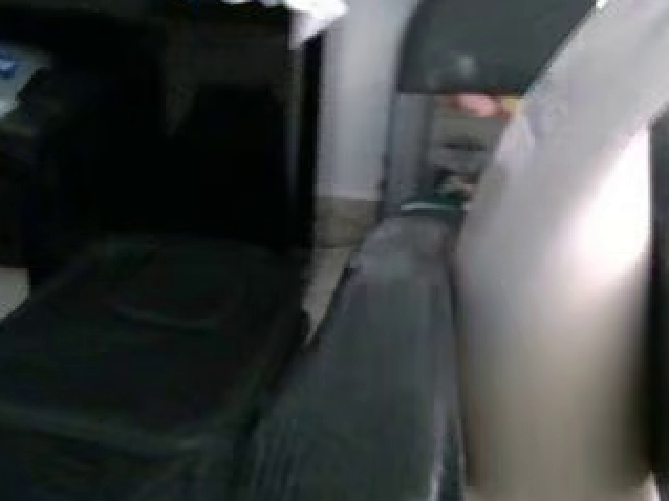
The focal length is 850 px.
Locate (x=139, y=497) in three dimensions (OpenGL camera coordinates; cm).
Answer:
(-20.9, -26.8, -95.9)

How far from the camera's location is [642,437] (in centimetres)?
7.5

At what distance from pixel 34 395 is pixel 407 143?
0.52 metres

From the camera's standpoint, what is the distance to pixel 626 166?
0.219 ft

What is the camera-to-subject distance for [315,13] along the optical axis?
1.07 meters

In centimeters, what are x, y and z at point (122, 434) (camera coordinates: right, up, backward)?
(-21.9, -19.3, -92.8)

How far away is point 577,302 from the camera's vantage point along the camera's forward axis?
0.230 ft

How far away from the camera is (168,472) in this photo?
3.063 ft

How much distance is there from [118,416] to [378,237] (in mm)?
914

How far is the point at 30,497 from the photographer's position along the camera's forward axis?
999 mm

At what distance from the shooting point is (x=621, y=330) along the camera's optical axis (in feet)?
0.23

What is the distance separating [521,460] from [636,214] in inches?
1.02

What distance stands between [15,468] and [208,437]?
0.22 metres

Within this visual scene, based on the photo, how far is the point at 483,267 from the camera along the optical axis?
0.238ft

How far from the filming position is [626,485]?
0.255ft

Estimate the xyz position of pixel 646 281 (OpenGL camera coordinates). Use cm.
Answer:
(2.7, -0.3, -7.2)
